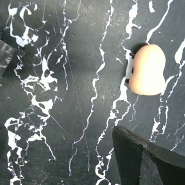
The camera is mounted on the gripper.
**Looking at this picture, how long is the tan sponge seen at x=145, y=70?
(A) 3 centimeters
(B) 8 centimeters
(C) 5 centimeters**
(C)

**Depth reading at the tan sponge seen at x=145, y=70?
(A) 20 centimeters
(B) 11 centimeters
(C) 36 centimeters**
(A)

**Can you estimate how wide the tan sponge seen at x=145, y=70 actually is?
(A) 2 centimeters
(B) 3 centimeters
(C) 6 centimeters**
(B)

